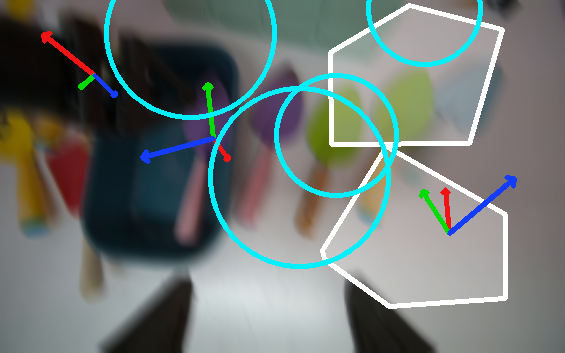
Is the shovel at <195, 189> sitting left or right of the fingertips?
left
